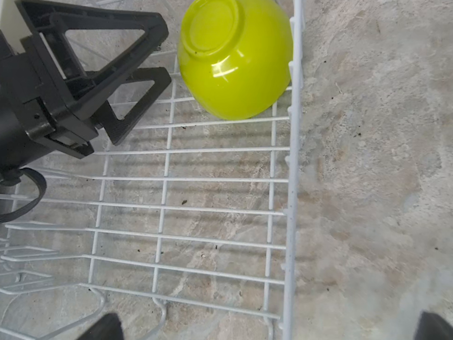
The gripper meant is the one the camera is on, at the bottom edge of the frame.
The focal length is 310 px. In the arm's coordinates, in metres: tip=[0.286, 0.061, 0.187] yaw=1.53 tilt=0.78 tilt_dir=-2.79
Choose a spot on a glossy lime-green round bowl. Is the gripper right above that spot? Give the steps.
Glossy lime-green round bowl: at (236, 43)
Going straight down, the gripper lands at: (344, 270)
Gap right in the picture ~ -0.057 m
Gap up in the picture ~ 0.158 m
Picture right, in the arm's axes = (cos(yaw), sin(yaw)) = (cos(1.53), sin(1.53)) = (0.041, 0.999)
Picture up, in the arm's axes = (-sin(yaw), cos(yaw)) = (-0.999, 0.041)
Move = gap right * picture right + gap up * picture up = -0.057 * (0.041, 0.999) + 0.158 * (-0.999, 0.041) = (-0.160, -0.050) m
Goal = tip + move = (0.286, 0.061) + (-0.160, -0.050) = (0.126, 0.011) m
Distance to move = sqrt((-0.160)**2 + (-0.050)**2) = 0.168 m
Lined up (within 0.02 m)? 0.168 >= 0.02, so no
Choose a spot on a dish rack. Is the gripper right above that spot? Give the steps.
Dish rack: at (159, 223)
Going straight down, the gripper lands at: (344, 270)
Gap right in the picture ~ -0.185 m
Gap up in the picture ~ 0.039 m
Picture right, in the arm's axes = (cos(yaw), sin(yaw)) = (cos(1.53), sin(1.53)) = (0.041, 0.999)
Picture up, in the arm's axes = (-sin(yaw), cos(yaw)) = (-0.999, 0.041)
Move = gap right * picture right + gap up * picture up = -0.185 * (0.041, 0.999) + 0.039 * (-0.999, 0.041) = (-0.047, -0.183) m
Goal = tip + move = (0.286, 0.061) + (-0.047, -0.183) = (0.239, -0.122) m
Distance to move = sqrt((-0.047)**2 + (-0.183)**2) = 0.189 m
Lined up (within 0.02 m)? 0.189 >= 0.02, so no
